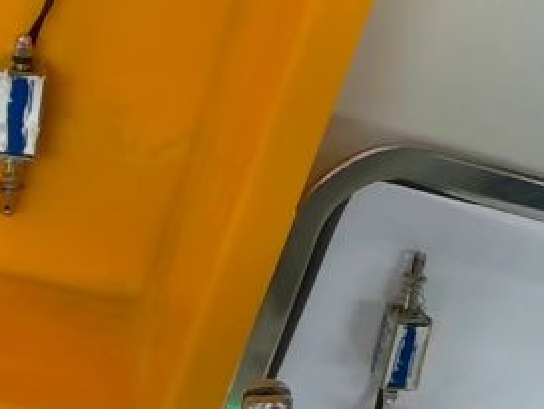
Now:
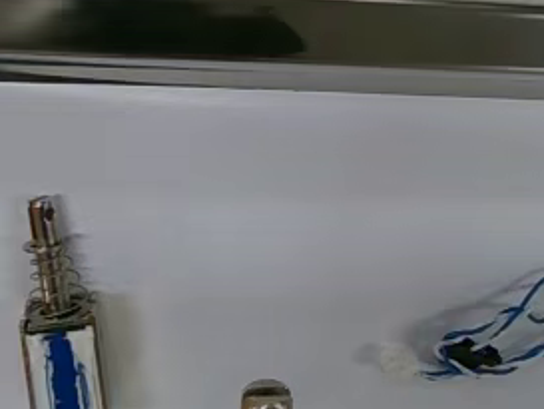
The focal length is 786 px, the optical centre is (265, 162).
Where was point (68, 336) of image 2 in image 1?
[417, 328]
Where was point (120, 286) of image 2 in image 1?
[433, 306]
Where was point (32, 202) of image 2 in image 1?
[418, 254]
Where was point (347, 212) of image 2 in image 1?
out of view
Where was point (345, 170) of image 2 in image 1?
out of view
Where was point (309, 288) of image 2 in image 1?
[524, 328]
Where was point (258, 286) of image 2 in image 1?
[499, 322]
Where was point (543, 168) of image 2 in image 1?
out of view
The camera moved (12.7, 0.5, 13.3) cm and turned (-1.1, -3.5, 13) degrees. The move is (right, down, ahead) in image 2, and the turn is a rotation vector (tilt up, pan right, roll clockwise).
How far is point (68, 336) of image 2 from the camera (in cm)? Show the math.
In image 1: (417, 328)
Lens distortion: small
Corrected for the turn = (417, 328) rotated by (1.1, 3.5, -13) degrees = (499, 271)
Disparity in x = 499 - 68 = 431 px
Pixels from centre = 499 - 265 = 234 px
Depth = (focal length × move right - pixels from centre × move ahead) / disparity = (786 × 12.7 - 234 × 13.3) / 431 = (9982.2 - 3112.2) / 431 = 6870 / 431 = 15.9 cm
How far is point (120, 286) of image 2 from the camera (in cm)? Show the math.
In image 1: (433, 306)
Lens distortion: small
Corrected for the turn = (433, 306) rotated by (1.1, 3.5, -13) degrees = (510, 245)
Disparity in x = 510 - 120 = 390 px
Pixels from centre = 510 - 265 = 245 px
Depth = (focal length × move right - pixels from centre × move ahead) / disparity = (786 × 12.7 - 245 × 13.3) / 390 = (9982.2 - 3258.5) / 390 = 6723.7 / 390 = 17.2 cm
